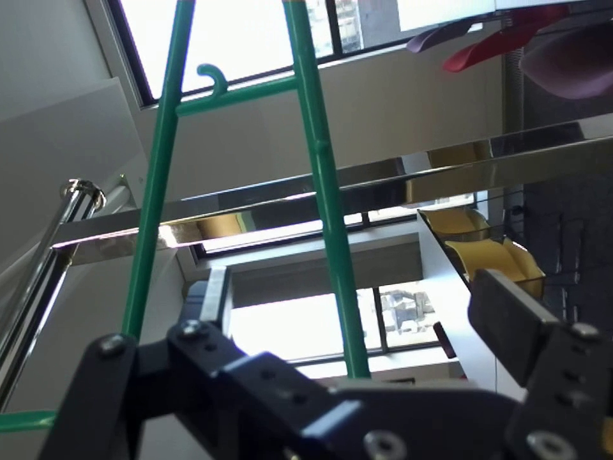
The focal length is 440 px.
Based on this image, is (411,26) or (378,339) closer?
(411,26)

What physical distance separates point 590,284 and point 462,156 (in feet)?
9.429

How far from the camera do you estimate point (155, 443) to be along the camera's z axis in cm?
286.2

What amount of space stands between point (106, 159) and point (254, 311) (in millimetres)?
2679

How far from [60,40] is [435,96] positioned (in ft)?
8.459

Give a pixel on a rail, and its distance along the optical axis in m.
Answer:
[28,306], 0.271 m

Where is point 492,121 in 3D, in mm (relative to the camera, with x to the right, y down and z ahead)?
(1383, -817, 3439)

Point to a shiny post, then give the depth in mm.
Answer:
(269, 214), 297 mm

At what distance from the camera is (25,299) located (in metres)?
0.274

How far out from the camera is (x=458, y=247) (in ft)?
8.401

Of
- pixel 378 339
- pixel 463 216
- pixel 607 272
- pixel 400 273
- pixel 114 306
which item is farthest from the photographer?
pixel 378 339

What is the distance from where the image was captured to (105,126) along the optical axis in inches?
81.98

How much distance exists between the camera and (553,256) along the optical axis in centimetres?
306.4

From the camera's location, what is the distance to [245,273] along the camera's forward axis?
393.0 centimetres

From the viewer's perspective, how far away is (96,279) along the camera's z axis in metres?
1.929

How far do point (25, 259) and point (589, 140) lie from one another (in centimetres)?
157.9

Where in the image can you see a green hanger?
[331, 211]

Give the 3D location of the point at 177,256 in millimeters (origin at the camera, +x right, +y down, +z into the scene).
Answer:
(-1221, 251, 4018)

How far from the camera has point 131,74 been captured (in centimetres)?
336.2

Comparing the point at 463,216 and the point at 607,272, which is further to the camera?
the point at 463,216
